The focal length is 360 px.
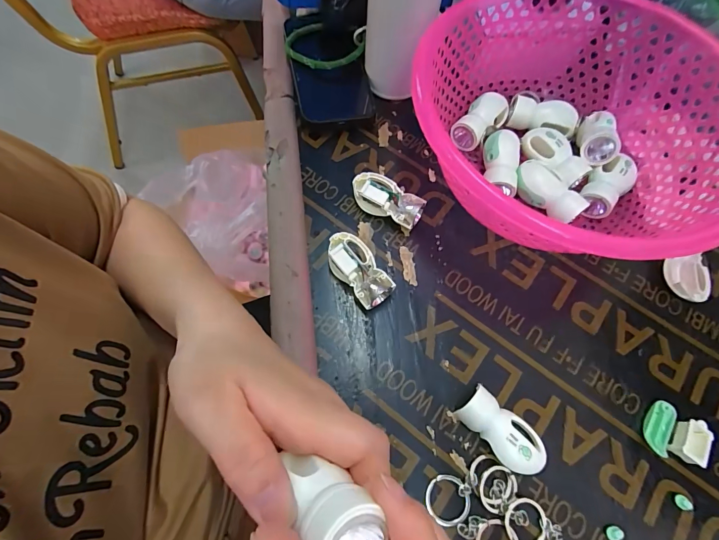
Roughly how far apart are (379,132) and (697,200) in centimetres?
27.0

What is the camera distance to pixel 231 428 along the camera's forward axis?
13.8cm

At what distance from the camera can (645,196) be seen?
0.320 m

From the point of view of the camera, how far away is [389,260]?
313 millimetres

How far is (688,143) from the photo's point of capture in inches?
11.92

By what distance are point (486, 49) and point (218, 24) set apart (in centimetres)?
82.0

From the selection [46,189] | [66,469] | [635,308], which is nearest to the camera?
[66,469]

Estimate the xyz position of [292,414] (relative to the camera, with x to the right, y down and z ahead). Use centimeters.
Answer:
(-2.8, 6.1, 15.0)

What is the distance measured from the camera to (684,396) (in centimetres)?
27.5

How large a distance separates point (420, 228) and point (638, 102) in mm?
240

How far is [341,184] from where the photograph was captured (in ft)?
1.119

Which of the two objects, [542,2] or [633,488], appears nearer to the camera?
[633,488]

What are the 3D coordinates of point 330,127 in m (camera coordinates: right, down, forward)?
(-0.030, -0.145, 0.364)

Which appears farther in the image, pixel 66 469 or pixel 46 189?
pixel 46 189

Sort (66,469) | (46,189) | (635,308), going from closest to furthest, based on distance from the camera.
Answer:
1. (66,469)
2. (46,189)
3. (635,308)

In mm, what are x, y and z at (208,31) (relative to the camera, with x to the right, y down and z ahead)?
(-368, -583, 874)

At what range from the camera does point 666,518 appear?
245 mm

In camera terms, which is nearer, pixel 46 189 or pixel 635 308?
pixel 46 189

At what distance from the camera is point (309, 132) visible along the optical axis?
1.196 ft

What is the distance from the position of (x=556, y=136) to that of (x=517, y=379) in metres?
0.222

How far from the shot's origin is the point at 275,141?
0.346m

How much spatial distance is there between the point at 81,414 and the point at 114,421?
0.020 metres

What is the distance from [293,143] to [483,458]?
0.310 m
